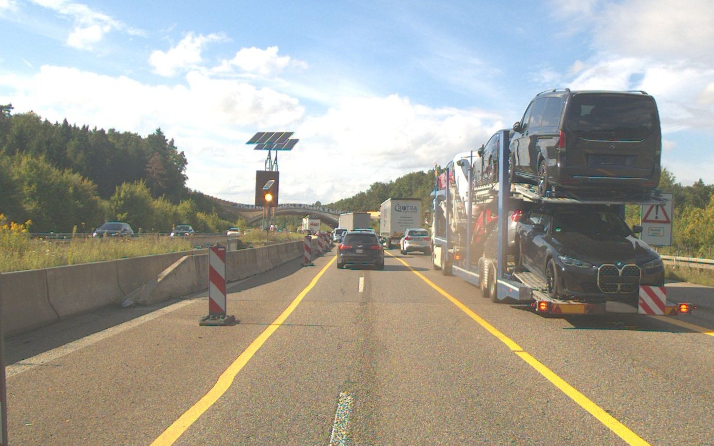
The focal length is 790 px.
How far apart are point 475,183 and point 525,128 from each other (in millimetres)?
4544

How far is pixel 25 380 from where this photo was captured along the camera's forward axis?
489 cm

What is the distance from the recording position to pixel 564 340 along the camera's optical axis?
11.2 meters

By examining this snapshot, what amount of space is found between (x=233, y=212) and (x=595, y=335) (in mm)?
5989

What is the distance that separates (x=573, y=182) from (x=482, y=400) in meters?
6.59

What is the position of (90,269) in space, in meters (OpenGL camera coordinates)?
(-4.86, -0.82, -14.55)

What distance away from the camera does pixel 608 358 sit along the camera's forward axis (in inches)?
378

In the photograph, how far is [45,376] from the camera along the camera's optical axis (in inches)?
192

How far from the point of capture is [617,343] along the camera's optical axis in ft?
35.1

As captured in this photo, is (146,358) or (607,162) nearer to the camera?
(146,358)

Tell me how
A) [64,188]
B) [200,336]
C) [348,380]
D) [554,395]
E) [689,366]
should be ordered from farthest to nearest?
1. [64,188]
2. [200,336]
3. [689,366]
4. [348,380]
5. [554,395]

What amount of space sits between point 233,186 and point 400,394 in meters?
6.33

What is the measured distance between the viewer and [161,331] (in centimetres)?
1174

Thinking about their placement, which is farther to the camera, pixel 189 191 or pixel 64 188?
pixel 64 188

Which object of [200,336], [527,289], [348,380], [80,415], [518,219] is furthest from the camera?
[518,219]

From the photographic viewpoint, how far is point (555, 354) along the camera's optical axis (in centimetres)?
988

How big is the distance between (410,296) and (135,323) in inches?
295

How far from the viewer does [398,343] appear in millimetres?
10563

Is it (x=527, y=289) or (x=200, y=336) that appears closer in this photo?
(x=200, y=336)

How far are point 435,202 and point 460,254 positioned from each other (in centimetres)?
596

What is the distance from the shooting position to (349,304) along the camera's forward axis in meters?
16.1

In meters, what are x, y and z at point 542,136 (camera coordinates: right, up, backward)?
(3.71, 1.66, -15.58)

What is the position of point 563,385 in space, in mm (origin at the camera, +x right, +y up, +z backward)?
(2073, -1552, -7819)
